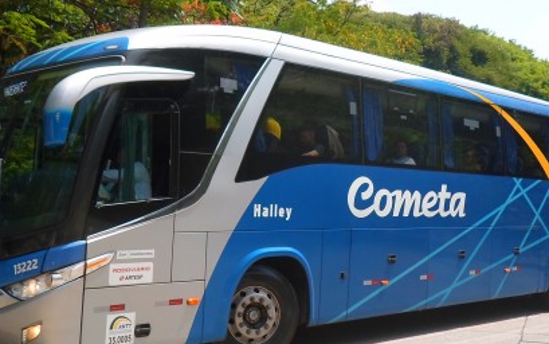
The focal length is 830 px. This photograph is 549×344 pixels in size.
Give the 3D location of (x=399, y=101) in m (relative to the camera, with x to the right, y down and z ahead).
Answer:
(1.55, -0.87, 10.32)

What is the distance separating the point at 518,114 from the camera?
12.6m

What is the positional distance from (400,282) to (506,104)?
376 cm

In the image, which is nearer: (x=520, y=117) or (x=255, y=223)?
(x=255, y=223)

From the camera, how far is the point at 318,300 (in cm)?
913

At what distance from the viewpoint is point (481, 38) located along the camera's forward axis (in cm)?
7765

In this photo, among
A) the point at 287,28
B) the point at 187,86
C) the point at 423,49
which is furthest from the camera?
the point at 423,49

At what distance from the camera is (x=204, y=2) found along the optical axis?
17.1 metres

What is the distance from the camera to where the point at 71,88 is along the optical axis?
6474 mm

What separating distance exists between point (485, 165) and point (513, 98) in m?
1.55

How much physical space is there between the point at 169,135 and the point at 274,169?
4.45ft

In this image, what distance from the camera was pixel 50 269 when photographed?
6.94 m

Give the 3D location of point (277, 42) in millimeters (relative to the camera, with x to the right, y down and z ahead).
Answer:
(29, -1382, 8886)

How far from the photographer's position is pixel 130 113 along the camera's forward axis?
24.8 feet

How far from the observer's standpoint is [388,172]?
10.1 metres

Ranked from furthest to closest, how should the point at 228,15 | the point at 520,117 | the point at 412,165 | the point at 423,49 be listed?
the point at 423,49 → the point at 228,15 → the point at 520,117 → the point at 412,165

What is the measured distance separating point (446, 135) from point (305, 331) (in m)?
3.27

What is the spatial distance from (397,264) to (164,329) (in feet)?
12.0

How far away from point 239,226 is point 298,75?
6.07 ft

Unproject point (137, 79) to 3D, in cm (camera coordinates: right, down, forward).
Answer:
(-122, -82, 741)

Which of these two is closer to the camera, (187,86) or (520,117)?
(187,86)

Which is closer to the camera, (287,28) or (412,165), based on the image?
(412,165)

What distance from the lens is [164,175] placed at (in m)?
7.76
